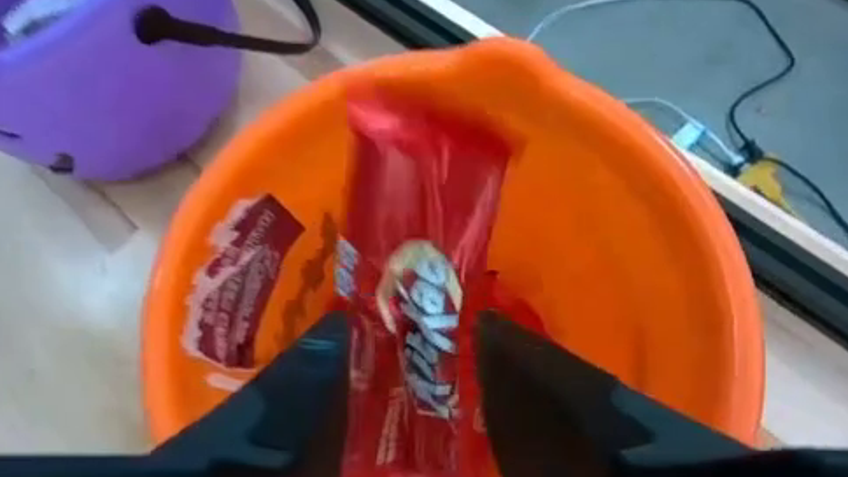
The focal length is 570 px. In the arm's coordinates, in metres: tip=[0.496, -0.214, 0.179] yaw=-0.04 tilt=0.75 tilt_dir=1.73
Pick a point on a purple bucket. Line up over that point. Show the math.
Purple bucket: at (91, 104)
Going straight down, the gripper lands at: (462, 417)
Error right in the picture ~ -0.148 m
Error up in the picture ~ 0.122 m
Picture right, in the arm's axes = (cos(yaw), sin(yaw)) = (cos(-0.04), sin(-0.04)) = (0.999, -0.040)
Picture up, in the arm's axes = (-sin(yaw), cos(yaw)) = (0.040, 0.999)
Move = error right * picture right + error up * picture up = -0.148 * (0.999, -0.040) + 0.122 * (0.040, 0.999) = (-0.143, 0.128) m
Target = tip + move = (0.496, -0.214) + (-0.143, 0.128) = (0.353, -0.086) m
Length of the move = sqrt((-0.143)**2 + 0.128**2) = 0.192 m
Lined up before moving (within 0.02 m)? 0.192 >= 0.02, so no
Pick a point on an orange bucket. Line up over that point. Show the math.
Orange bucket: at (614, 249)
Going straight down, the gripper lands at: (462, 417)
Error right in the picture ~ 0.056 m
Error up in the picture ~ 0.044 m
Picture right, in the arm's axes = (cos(yaw), sin(yaw)) = (cos(-0.04), sin(-0.04)) = (0.999, -0.040)
Picture up, in the arm's axes = (-sin(yaw), cos(yaw)) = (0.040, 0.999)
Move = error right * picture right + error up * picture up = 0.056 * (0.999, -0.040) + 0.044 * (0.040, 0.999) = (0.058, 0.042) m
Target = tip + move = (0.496, -0.214) + (0.058, 0.042) = (0.554, -0.172) m
Length of the move = sqrt(0.058**2 + 0.042**2) = 0.072 m
Lined up before moving (within 0.02 m)? 0.072 >= 0.02, so no
